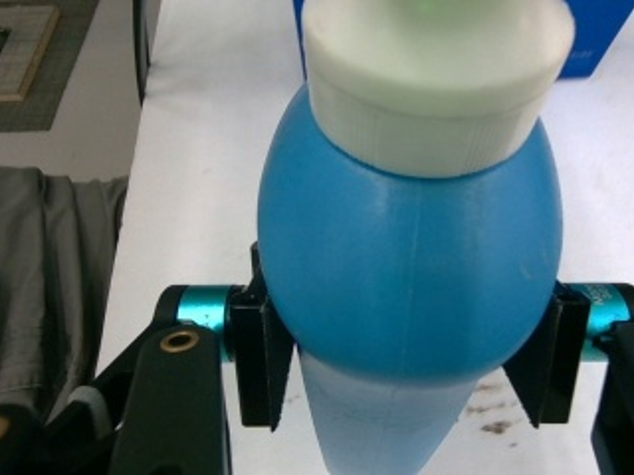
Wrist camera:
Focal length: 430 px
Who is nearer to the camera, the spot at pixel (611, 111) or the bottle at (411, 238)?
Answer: the bottle at (411, 238)
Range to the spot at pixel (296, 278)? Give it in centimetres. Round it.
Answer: 6 cm
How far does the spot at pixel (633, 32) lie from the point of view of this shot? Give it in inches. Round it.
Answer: 15 in
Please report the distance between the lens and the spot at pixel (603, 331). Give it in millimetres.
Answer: 72 mm
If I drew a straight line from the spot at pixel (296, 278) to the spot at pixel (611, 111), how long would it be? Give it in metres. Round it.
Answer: 0.38 m
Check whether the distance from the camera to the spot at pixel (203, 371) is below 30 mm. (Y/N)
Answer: N
